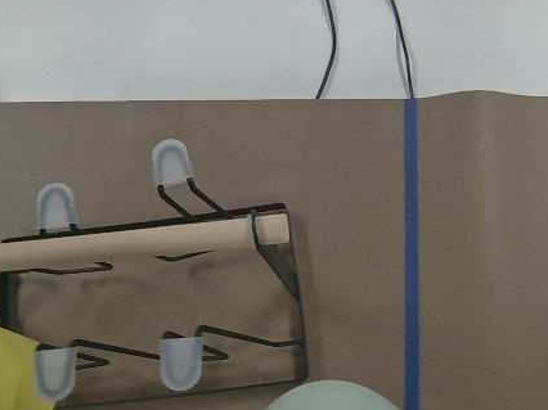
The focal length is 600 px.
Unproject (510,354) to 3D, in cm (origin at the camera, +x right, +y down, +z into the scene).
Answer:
(16.6, 10.5, 41.3)

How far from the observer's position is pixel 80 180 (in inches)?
19.52

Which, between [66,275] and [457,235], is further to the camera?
[66,275]

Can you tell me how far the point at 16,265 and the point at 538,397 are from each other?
34.1 cm

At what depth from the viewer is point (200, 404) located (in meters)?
0.430

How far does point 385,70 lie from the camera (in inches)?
23.75

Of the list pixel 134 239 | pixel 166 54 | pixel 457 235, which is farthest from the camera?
pixel 166 54

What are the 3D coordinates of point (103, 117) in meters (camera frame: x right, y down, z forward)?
(-0.144, -0.074, 0.510)

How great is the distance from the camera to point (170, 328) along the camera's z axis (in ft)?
1.468

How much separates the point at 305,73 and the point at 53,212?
362mm

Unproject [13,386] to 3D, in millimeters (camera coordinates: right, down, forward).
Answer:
(-133, 93, 306)

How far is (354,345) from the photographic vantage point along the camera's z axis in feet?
1.406

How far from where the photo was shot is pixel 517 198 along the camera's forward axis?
1.455ft

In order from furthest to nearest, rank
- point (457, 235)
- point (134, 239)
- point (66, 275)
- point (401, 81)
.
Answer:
point (401, 81), point (66, 275), point (457, 235), point (134, 239)

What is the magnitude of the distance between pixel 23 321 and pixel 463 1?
51.4cm

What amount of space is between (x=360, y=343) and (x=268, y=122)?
0.191 meters

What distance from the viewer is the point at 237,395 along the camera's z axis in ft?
1.407

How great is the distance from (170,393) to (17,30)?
461 mm

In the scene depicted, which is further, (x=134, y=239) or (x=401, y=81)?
(x=401, y=81)

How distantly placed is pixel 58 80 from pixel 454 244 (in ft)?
1.478

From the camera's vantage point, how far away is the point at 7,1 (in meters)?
0.687

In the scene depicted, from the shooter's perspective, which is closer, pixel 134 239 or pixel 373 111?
pixel 134 239

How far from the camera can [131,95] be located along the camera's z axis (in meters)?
0.631
